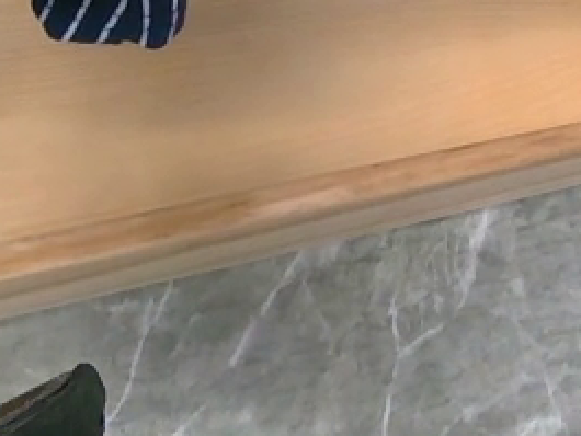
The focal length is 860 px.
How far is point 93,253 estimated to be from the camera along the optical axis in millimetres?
376

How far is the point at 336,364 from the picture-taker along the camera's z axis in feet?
1.385

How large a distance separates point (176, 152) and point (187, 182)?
0.018 meters

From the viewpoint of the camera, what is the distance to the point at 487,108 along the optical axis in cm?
48.5

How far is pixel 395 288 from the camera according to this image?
17.38 inches

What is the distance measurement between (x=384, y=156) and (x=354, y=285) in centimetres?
7.5

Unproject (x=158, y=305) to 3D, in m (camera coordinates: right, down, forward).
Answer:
(-0.063, 0.043, 0.425)

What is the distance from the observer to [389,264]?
1.466 feet

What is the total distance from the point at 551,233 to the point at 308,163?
0.139 metres

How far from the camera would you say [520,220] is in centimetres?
46.6

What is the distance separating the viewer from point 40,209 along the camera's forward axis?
1.420ft

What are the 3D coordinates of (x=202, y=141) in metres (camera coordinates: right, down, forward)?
(-0.044, -0.039, 0.457)

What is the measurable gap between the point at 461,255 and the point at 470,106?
0.292ft

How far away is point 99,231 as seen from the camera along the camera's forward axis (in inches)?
14.99

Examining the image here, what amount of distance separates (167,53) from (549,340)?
25.4 centimetres

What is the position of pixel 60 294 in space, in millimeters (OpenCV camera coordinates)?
(-105, 36, 406)

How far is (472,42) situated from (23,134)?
252 millimetres

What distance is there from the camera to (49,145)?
44.7cm

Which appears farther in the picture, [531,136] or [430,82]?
[430,82]
